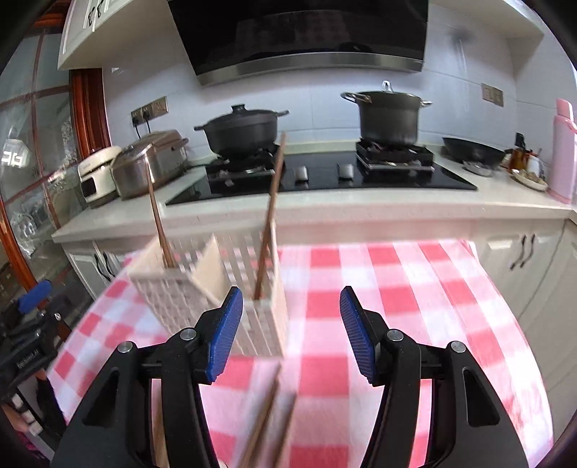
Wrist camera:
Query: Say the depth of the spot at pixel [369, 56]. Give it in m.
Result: I'd estimate 0.585 meters.
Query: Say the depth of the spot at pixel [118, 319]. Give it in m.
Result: I'd estimate 0.307 meters.
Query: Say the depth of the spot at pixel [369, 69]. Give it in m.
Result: I'd estimate 0.690 meters.
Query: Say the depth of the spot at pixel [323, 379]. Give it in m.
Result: I'd estimate 0.214 meters.
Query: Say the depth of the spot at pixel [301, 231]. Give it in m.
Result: I'd estimate 0.438 meters.
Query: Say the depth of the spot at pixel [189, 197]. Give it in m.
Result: I'd estimate 0.526 meters.
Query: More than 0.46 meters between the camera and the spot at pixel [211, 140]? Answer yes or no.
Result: yes
